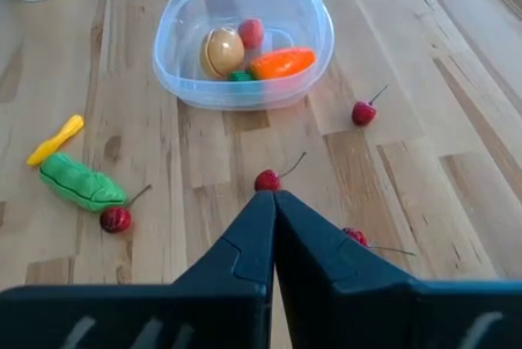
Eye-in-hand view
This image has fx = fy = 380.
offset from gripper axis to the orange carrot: 3.3 cm to the right and 0.1 cm up
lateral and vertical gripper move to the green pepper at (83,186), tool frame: 14.0 cm to the left and 8.9 cm down
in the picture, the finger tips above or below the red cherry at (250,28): below
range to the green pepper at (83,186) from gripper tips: 24.9 cm
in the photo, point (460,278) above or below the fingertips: below
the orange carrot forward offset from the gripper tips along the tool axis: 26.7 cm
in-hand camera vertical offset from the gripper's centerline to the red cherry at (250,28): 2.9 cm up
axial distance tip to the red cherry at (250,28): 31.4 cm
